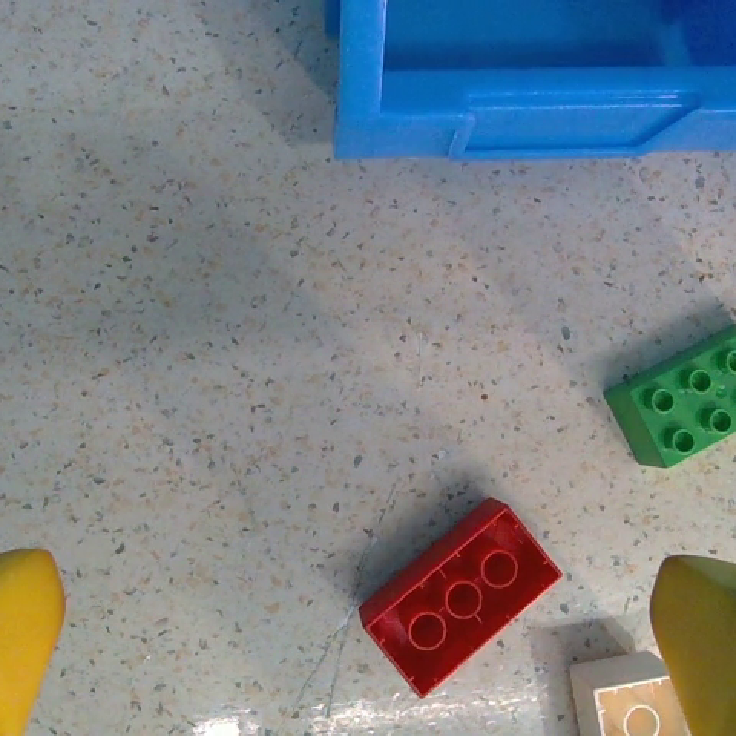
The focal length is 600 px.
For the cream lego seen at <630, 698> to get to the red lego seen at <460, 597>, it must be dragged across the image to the left.
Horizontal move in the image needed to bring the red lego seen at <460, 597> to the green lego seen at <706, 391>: right.
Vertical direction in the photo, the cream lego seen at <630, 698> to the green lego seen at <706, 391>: up.
